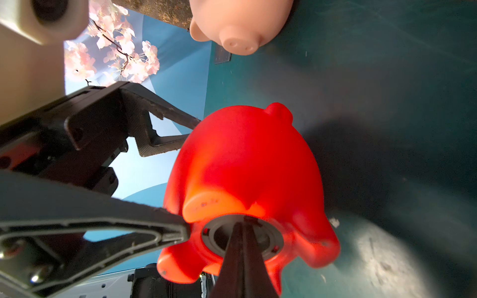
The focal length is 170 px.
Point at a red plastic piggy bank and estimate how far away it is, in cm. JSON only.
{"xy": [246, 169], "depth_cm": 7.8}
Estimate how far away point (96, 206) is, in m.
0.079
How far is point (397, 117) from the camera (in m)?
0.085
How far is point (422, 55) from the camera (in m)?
0.078
